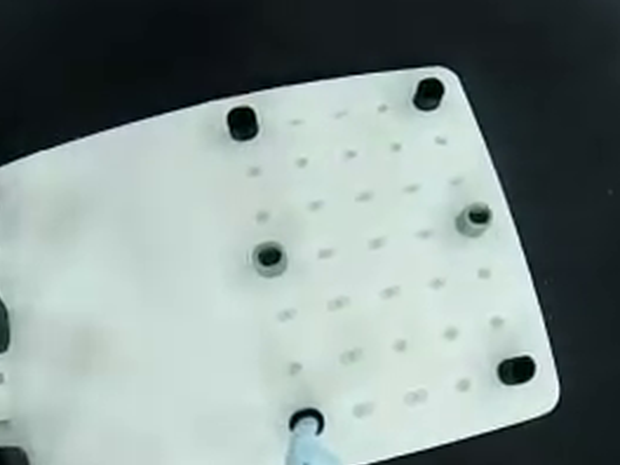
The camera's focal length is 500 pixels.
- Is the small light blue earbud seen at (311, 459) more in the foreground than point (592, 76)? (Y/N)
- Y
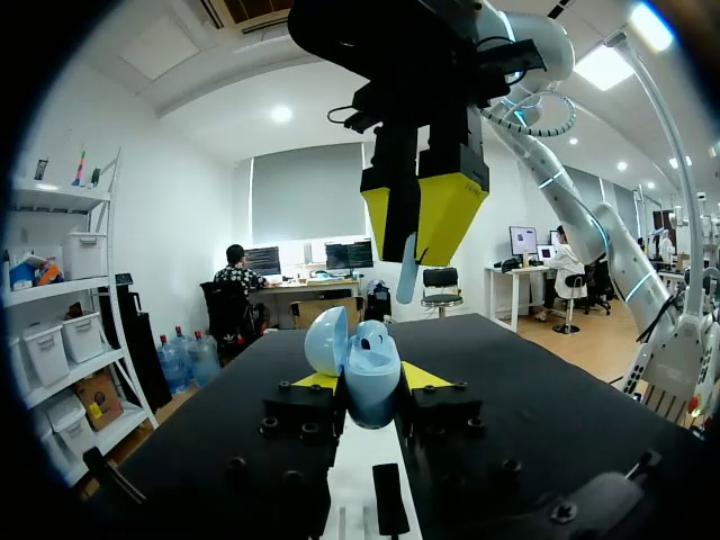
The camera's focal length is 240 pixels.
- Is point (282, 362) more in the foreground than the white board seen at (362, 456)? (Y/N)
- N
